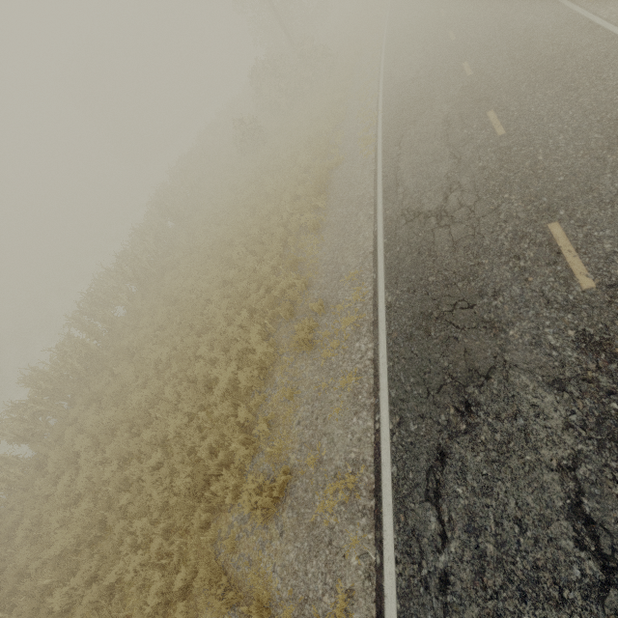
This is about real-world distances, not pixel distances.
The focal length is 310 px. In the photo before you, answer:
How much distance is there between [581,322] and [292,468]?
227 inches

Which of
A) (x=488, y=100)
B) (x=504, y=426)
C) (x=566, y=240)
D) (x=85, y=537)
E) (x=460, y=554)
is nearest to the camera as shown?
(x=460, y=554)

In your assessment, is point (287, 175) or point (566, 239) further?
point (287, 175)

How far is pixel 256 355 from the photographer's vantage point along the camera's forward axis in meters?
7.98

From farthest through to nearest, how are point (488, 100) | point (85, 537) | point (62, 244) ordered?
point (62, 244) > point (488, 100) > point (85, 537)

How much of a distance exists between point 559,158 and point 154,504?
12326 mm

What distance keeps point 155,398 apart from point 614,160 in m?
13.4

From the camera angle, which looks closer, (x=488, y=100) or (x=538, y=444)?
(x=538, y=444)

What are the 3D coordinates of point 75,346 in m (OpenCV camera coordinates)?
(-10.35, 1.65, 13.71)

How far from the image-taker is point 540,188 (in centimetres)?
693

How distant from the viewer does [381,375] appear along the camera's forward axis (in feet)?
20.7

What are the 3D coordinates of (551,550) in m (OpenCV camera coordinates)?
(2.90, 2.89, 3.69)

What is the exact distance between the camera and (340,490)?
18.2 ft

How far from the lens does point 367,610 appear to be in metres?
4.38

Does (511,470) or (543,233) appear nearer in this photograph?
(511,470)

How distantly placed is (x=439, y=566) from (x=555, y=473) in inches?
77.5

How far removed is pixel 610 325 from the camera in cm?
471

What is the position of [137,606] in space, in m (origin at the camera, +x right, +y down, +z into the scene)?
(-3.41, 5.93, 6.15)

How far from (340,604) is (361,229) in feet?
28.9
